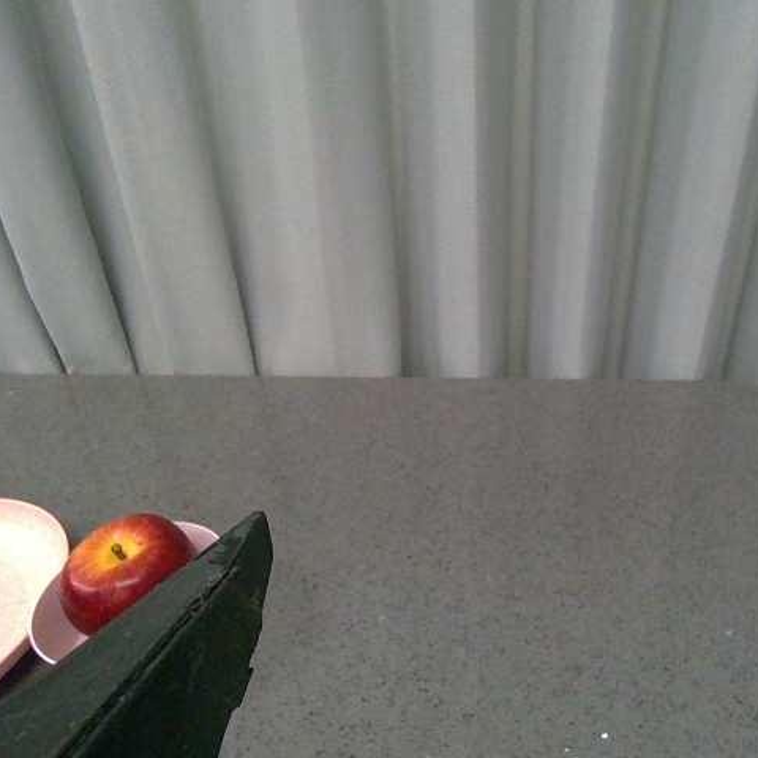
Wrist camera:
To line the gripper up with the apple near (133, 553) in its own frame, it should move 0.21 m left and 0.21 m down.
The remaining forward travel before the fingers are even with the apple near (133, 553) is 0.20 m.
